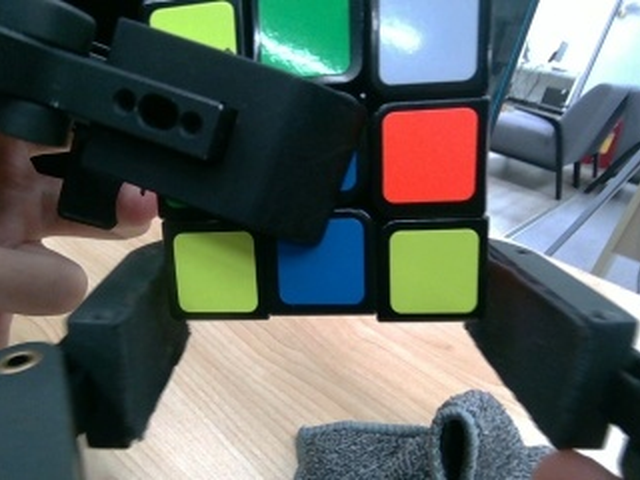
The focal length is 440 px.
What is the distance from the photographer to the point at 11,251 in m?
0.12

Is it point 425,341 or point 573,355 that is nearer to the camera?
point 573,355

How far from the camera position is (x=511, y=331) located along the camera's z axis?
0.08m

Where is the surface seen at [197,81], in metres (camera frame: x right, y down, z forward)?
(-0.017, -0.022, 0.059)

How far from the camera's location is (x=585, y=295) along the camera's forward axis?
75mm

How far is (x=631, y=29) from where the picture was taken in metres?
3.19

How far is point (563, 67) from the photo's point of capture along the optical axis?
3.48 meters

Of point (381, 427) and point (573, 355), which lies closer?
point (573, 355)

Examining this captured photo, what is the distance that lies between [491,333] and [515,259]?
0.051 ft

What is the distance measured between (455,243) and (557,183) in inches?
122.47

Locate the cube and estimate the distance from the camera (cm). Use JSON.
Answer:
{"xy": [319, 271], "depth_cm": 8.8}

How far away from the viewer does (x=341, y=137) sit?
6.5 centimetres

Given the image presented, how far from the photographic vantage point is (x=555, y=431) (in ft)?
0.24

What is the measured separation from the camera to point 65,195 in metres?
0.13

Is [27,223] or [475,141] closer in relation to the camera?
[475,141]

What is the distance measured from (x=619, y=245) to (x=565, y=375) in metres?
1.61

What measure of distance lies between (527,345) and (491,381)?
0.23m

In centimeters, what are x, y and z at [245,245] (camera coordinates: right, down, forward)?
(-1.4, 0.1, 7.9)
